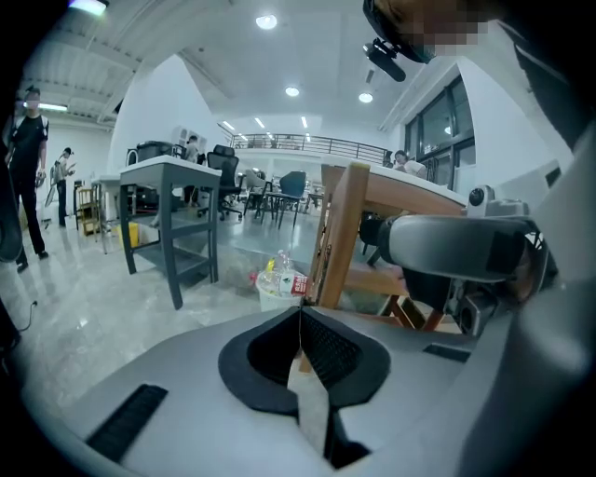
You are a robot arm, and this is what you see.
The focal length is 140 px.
Operator: At what distance from the camera does point (x=415, y=138) appear, in m? Number only.
Robot: 3.61
Operator: What's the depth of point (x=301, y=175) in this frame, in m? Number only.
Robot: 1.92
Operator: Along the viewing direction, how far away is point (x=347, y=293), in m? Number only.
Robot: 0.83
Operator: For this image, is point (x=252, y=127) less than 9 m away from the camera?
Robot: Yes.
Operator: how far is point (x=301, y=175) from point (x=415, y=138) in real life
[m] Number only.
Robot: 5.25
Operator: From point (x=236, y=294), how far is point (x=294, y=193), in m? Number only.
Robot: 1.50
Operator: Work out how far point (x=259, y=231) is from the camera's viewpoint. [m] Number only.
Robot: 1.43
